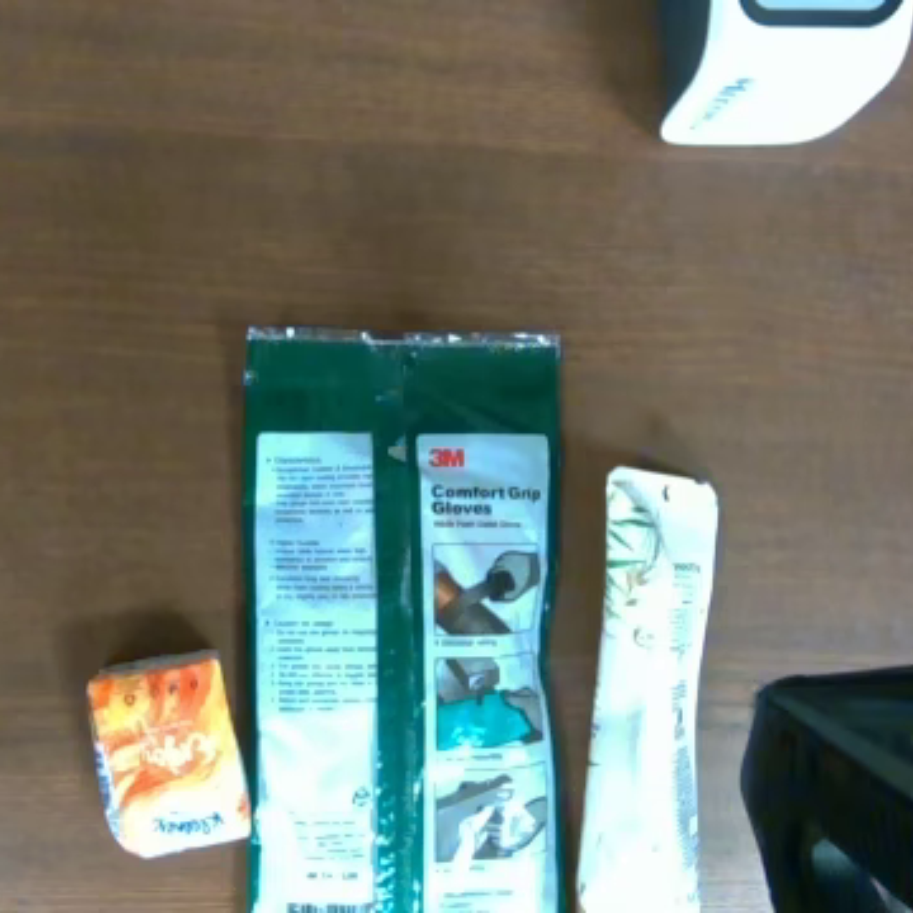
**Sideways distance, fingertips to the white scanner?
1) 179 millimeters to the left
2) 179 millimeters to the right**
2

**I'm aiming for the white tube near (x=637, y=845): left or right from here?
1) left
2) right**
2

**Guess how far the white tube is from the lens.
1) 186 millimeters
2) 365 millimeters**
2

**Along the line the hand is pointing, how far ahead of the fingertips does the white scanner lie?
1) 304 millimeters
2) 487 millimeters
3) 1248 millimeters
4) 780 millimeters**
1

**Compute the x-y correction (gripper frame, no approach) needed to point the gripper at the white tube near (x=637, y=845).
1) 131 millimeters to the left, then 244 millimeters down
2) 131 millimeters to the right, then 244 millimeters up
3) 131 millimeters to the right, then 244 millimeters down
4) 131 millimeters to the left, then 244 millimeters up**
3

